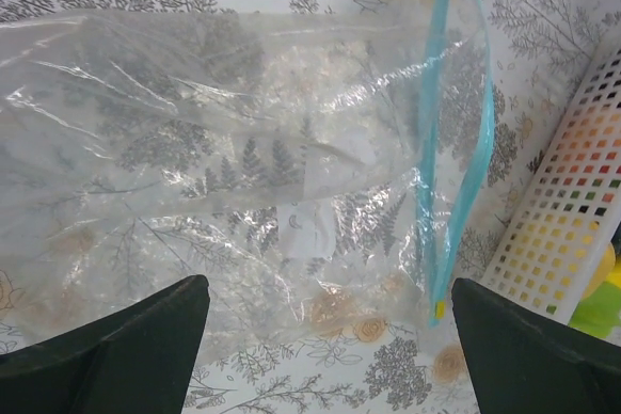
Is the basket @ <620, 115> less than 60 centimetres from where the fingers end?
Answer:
yes
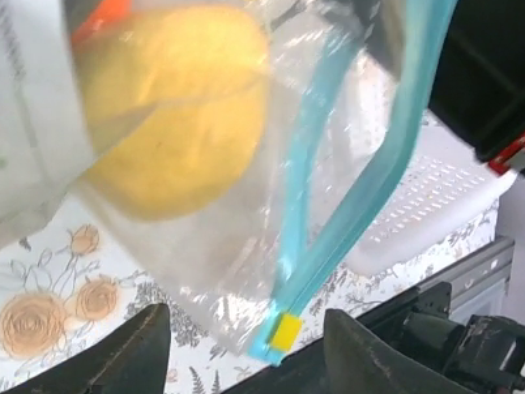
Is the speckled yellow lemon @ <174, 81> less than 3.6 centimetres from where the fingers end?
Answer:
no
